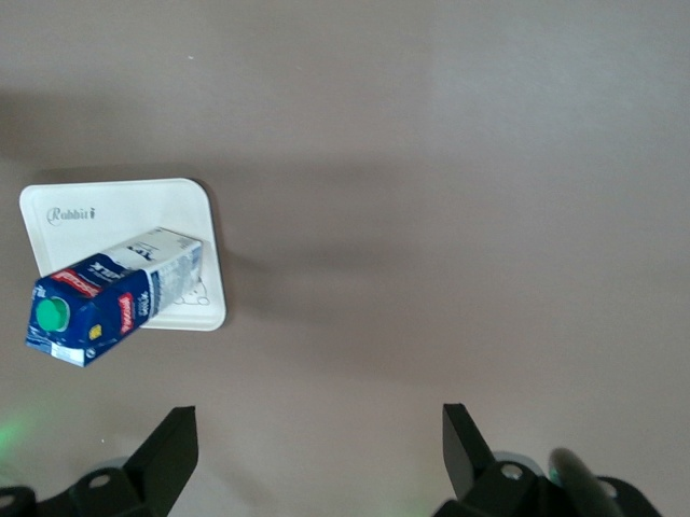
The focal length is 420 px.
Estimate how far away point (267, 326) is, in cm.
59.1
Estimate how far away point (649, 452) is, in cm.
52.5
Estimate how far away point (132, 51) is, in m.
0.514
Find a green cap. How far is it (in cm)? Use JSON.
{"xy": [51, 311], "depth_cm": 39.2}
